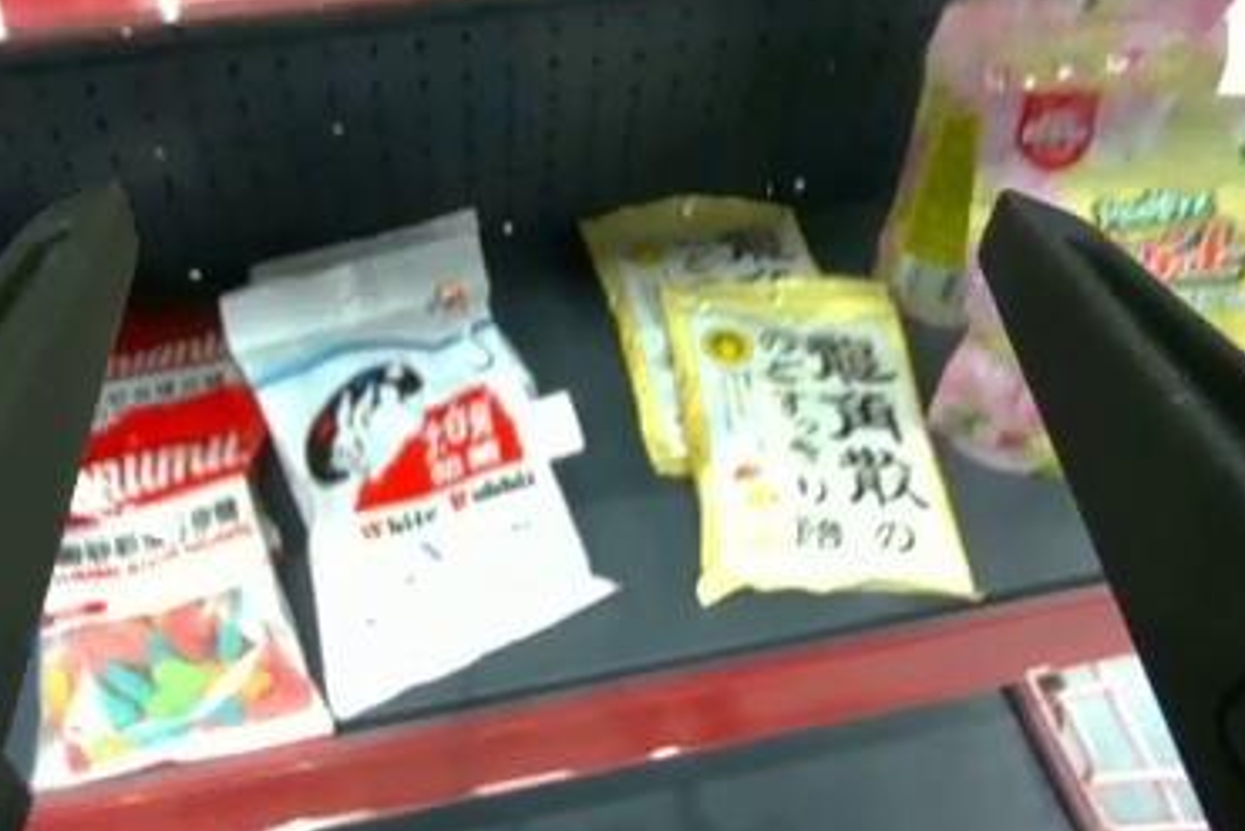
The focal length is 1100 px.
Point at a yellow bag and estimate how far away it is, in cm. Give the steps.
Pixel: (815, 472)
Endpoints: (695, 456), (922, 430)
Span in the image = √((922 − 695)² + (456 − 430)²) = 228 px
Real span ≈ 12.3 cm
Depth = focal length × real span ÷ span in the image = 1100 × 12.3 ÷ 228 = 59.3 cm
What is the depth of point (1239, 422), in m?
0.100
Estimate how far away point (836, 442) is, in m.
0.564
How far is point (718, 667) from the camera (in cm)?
51.2
